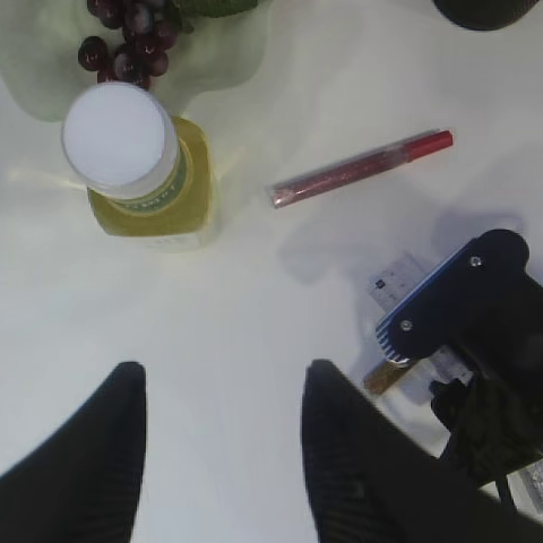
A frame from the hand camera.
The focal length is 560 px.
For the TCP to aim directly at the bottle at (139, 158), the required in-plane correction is 2.9 cm to the left and 3.3 cm up.
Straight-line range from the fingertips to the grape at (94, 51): 31.9 cm.
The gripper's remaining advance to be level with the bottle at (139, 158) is 9.5 cm.
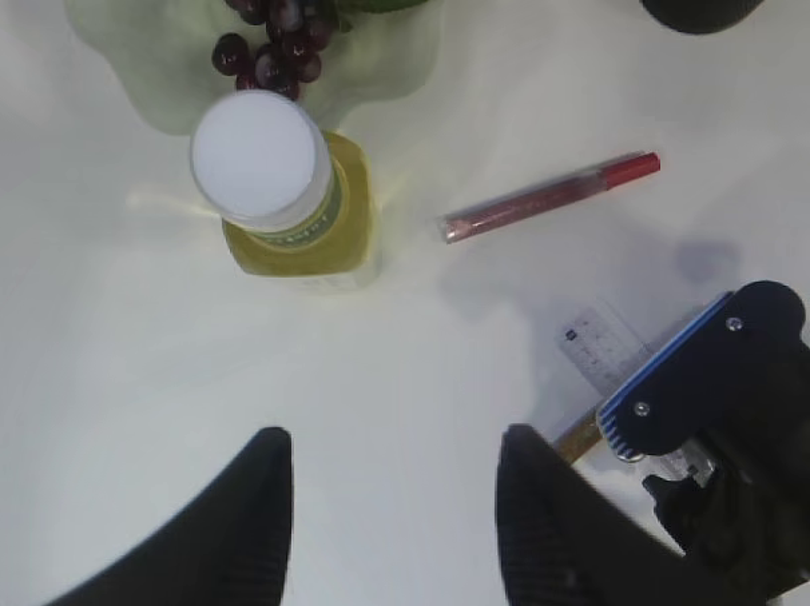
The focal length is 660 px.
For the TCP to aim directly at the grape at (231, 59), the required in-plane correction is 8.9 cm to the left and 6.5 cm up.
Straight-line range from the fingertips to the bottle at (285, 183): 10.2 cm.
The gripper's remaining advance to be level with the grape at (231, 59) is 29.2 cm.
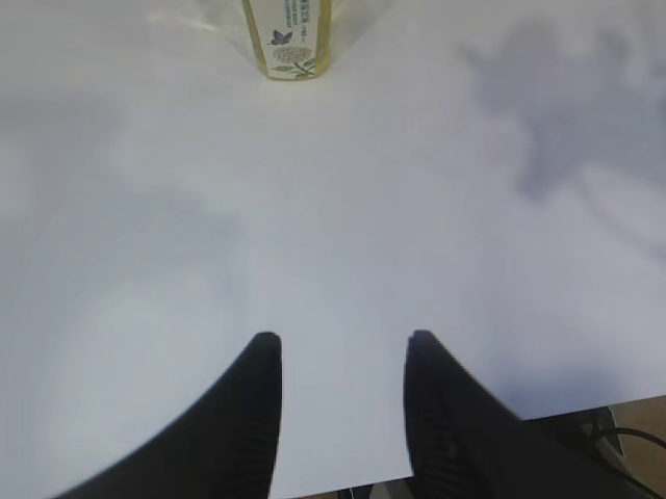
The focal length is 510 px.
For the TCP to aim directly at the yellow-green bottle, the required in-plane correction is 3.4 cm to the left and 7.5 cm up.
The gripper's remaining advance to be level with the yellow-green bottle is 27.6 cm.
